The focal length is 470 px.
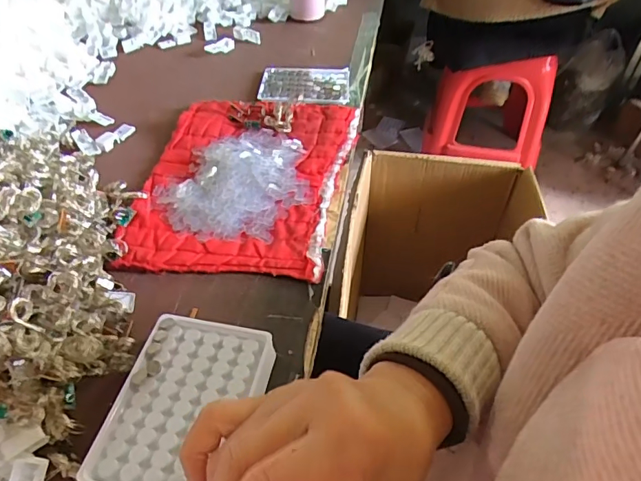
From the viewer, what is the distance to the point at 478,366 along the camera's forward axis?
0.272 meters

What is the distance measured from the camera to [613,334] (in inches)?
8.53

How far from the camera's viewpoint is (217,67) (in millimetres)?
740

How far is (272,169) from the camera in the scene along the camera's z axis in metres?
0.541

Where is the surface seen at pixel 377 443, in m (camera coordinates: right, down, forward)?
(0.022, 0.080, 0.184)

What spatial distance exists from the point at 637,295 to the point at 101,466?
0.321 meters

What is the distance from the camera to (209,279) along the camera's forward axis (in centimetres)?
44.7

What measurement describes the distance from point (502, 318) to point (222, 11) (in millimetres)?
816

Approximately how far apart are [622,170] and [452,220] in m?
1.040

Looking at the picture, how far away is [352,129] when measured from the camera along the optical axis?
609mm

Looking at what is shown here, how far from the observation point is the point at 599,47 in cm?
174.6

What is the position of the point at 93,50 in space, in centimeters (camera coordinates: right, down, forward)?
(-37.4, -31.3, 76.3)

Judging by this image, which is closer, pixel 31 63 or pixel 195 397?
pixel 195 397

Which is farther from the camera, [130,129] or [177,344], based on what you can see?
[130,129]

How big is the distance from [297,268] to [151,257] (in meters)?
0.143

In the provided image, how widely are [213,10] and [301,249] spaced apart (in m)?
0.621

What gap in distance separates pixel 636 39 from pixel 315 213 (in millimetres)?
1842

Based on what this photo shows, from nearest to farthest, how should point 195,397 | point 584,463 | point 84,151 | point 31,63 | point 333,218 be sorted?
point 584,463 → point 195,397 → point 333,218 → point 84,151 → point 31,63

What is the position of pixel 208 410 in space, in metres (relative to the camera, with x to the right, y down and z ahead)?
(-0.052, 0.078, 0.215)

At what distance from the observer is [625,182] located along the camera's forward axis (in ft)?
5.330

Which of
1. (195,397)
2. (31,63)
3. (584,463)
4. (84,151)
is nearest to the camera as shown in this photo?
(584,463)

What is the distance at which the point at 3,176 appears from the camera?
387 millimetres

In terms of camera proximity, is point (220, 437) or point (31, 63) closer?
point (220, 437)
